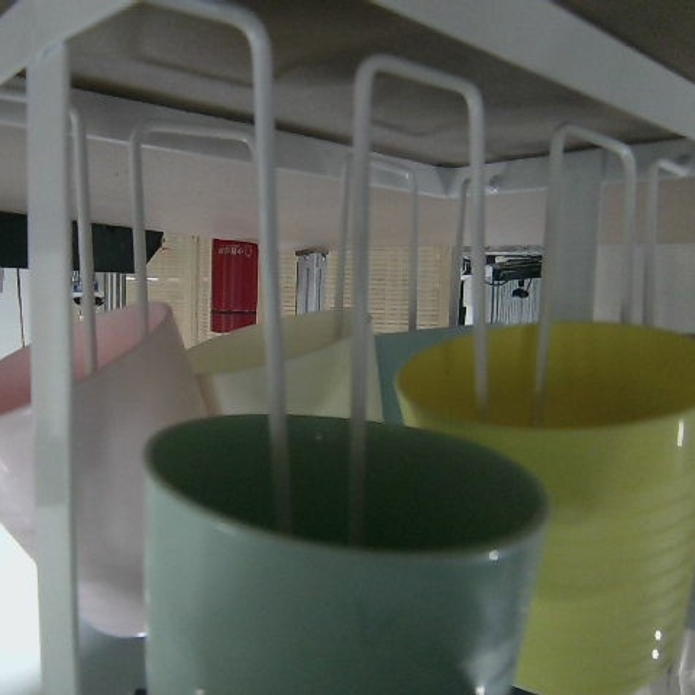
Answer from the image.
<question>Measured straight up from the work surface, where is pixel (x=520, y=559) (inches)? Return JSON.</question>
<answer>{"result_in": 4.0}</answer>
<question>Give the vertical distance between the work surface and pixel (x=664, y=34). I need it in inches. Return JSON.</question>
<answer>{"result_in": 0.0}</answer>
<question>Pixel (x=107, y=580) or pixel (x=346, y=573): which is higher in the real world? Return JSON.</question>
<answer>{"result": "pixel (x=107, y=580)"}</answer>
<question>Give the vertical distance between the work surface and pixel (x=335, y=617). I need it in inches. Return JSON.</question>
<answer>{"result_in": 4.3}</answer>
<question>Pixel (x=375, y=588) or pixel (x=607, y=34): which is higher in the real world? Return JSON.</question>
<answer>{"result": "pixel (x=375, y=588)"}</answer>
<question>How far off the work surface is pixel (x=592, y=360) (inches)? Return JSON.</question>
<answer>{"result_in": 3.1}</answer>
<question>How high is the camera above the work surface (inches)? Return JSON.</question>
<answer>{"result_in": 2.4}</answer>
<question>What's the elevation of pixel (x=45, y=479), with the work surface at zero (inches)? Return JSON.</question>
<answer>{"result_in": 4.0}</answer>
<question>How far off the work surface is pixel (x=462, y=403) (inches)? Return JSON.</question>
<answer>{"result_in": 3.6}</answer>
